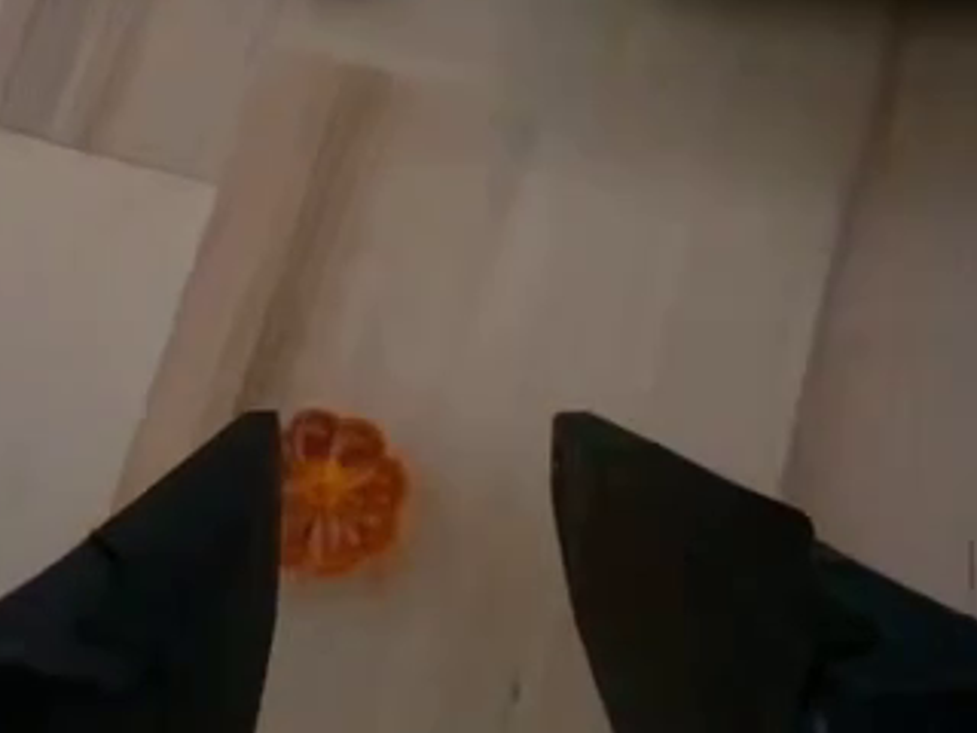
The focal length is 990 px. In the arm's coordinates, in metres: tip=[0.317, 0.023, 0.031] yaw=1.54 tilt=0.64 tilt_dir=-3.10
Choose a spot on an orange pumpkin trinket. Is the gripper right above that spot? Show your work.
Orange pumpkin trinket: at (337, 493)
Spot straight below the gripper: (434, 496)
Offset right in the image ≈ -0.014 m
Offset up in the image ≈ 0.001 m
Image right, in the arm's axes = (cos(yaw), sin(yaw)) = (cos(1.54), sin(1.54)) = (0.031, 1.000)
Image up, in the arm's axes = (-sin(yaw), cos(yaw)) = (-1.000, 0.031)
Move = offset right * image right + offset up * image up = -0.014 * (0.031, 1.000) + 0.001 * (-1.000, 0.031) = (-0.001, -0.014) m
Target = tip + move = (0.317, 0.023) + (-0.001, -0.014) = (0.316, 0.009) m
Length of the move = sqrt((-0.001)^2 + (-0.014)^2) = 0.014 m
Lined up (within 0.02 m)? 0.014 < 0.02, so yes
